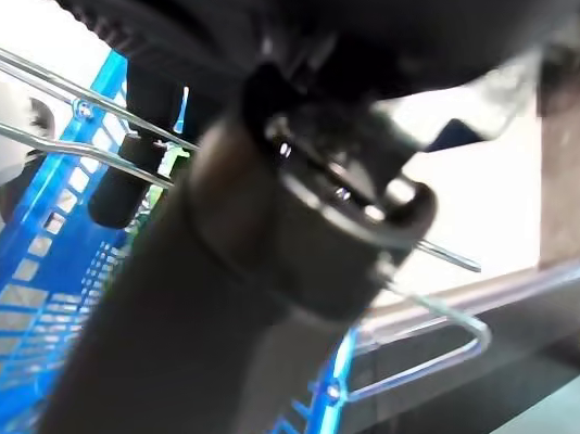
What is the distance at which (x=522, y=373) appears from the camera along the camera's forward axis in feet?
2.568

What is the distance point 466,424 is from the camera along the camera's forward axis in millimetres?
693

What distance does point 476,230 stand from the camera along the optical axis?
2.917 feet

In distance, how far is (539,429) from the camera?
2.542ft

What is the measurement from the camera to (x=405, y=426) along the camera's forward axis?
60.6 cm

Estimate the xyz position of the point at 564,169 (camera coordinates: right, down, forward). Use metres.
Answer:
(0.817, -0.141, 1.016)

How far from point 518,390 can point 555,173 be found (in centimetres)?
65.6

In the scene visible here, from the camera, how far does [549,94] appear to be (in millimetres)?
1032

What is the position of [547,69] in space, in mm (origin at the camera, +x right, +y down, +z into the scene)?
(692, -396, 912)

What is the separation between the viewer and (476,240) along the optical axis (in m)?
0.892

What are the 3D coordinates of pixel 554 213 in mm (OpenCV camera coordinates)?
(812, -12, 1047)

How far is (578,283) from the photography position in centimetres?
88.0

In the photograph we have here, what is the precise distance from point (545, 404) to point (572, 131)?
29.78 inches

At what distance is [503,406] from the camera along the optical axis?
0.753 meters
